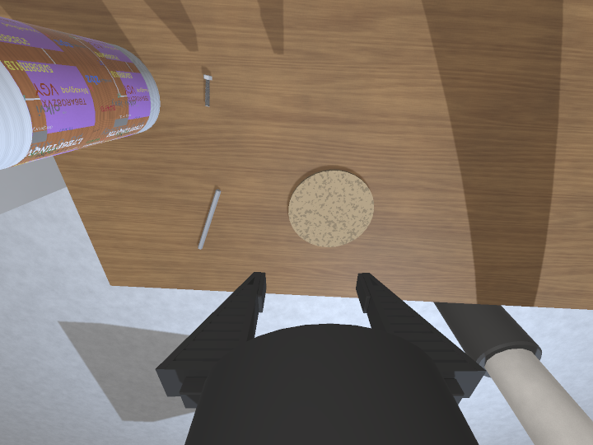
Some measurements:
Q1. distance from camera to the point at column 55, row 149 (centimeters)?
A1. 13.0 centimeters.

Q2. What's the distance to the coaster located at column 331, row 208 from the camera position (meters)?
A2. 0.248 meters.

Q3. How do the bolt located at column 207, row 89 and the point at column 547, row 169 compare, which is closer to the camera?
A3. The bolt located at column 207, row 89.

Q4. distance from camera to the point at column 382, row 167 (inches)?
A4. 9.1 inches.

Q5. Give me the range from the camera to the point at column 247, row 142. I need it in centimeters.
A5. 22.1 centimeters.

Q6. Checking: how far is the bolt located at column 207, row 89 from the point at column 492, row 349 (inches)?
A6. 18.7 inches.

